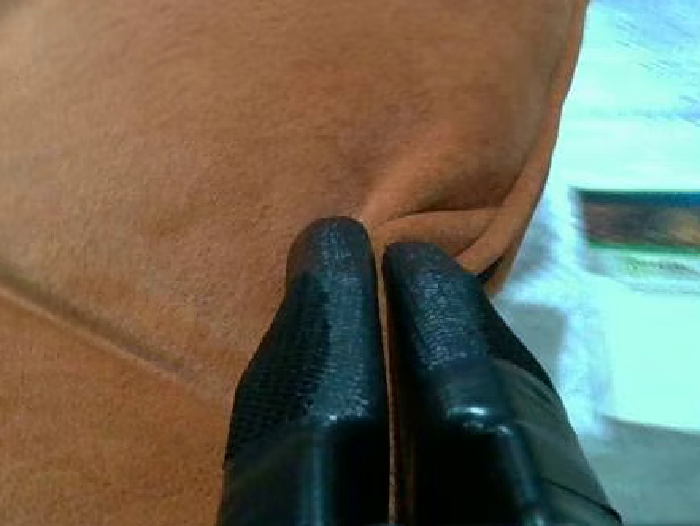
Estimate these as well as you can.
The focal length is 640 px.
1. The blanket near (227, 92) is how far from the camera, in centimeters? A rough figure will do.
12 cm
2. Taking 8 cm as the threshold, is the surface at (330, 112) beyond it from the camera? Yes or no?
yes
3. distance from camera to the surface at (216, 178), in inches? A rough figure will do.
4 in
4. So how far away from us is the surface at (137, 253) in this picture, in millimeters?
107 mm
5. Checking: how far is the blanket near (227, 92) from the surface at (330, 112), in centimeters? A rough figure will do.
2 cm
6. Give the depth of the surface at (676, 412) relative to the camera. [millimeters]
424 mm
